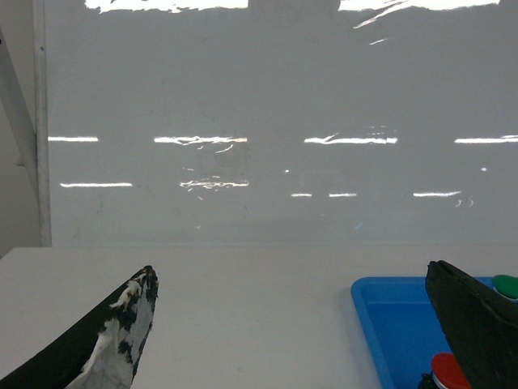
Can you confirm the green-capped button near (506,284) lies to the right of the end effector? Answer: Yes.
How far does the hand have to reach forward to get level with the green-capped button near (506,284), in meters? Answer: 0.217 m.
